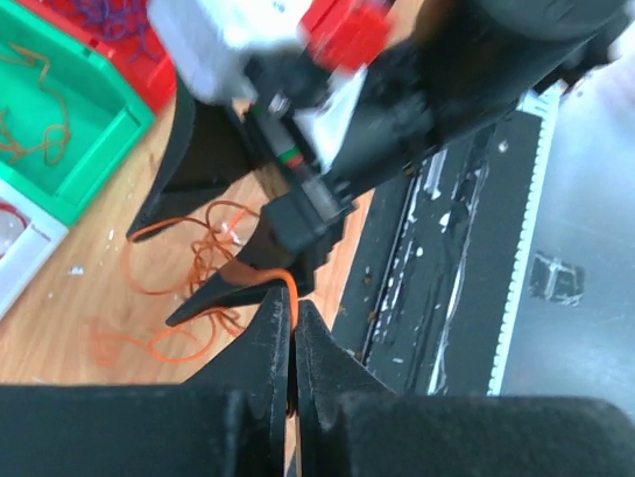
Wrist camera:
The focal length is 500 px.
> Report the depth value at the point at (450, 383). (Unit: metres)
0.46 m, roughly.
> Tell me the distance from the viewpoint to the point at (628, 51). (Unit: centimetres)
Close to 60 cm.
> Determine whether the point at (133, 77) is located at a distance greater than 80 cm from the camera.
No
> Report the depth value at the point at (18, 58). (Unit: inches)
About 17 in.
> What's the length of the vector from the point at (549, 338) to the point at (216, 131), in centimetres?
Estimated: 40 cm.
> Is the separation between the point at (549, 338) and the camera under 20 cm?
No
